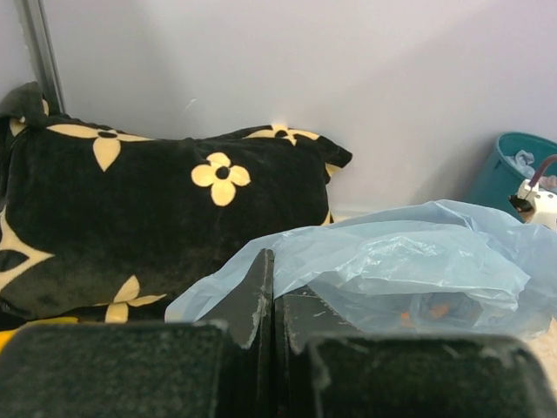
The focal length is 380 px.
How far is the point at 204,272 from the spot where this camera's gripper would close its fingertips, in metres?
0.510

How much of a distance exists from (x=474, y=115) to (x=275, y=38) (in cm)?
49.4

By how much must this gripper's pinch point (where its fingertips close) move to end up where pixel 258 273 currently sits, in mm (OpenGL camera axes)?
(-5, 0, 34)

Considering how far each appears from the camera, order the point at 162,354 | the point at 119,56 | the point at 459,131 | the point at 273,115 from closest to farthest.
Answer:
the point at 162,354 → the point at 119,56 → the point at 273,115 → the point at 459,131

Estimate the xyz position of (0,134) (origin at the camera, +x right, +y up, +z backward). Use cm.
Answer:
(-40.7, 10.9, -54.0)

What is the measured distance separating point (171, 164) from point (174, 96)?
208mm

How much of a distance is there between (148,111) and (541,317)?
2.488 ft

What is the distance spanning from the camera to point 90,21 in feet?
2.056

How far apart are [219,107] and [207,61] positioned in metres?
0.100

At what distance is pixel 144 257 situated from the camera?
0.568 m

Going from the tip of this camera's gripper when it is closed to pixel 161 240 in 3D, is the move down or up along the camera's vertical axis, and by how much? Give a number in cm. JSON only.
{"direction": "down", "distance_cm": 2.9}

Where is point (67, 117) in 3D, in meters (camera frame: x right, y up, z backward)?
(-0.388, 0.169, -0.683)

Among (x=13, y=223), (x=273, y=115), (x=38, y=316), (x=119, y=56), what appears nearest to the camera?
(x=13, y=223)

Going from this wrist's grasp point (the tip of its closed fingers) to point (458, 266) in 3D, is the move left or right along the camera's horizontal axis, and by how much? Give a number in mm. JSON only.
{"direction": "right", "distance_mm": 61}

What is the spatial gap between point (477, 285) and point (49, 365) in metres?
0.125

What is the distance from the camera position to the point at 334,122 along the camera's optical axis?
83.4 centimetres

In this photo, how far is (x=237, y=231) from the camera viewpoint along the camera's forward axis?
0.631 meters

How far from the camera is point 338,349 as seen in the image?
0.032m

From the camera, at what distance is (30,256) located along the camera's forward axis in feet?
1.636

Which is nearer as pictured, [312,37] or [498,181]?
[312,37]

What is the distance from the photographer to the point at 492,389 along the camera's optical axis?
30 millimetres

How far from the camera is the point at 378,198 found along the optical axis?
3.306 ft

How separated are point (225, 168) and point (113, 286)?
258 millimetres

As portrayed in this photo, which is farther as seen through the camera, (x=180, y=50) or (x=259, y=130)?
(x=259, y=130)

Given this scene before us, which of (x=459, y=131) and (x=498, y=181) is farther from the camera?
(x=459, y=131)

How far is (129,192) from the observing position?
563mm

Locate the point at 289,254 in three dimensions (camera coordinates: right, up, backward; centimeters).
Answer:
(0.4, -1.6, -13.1)
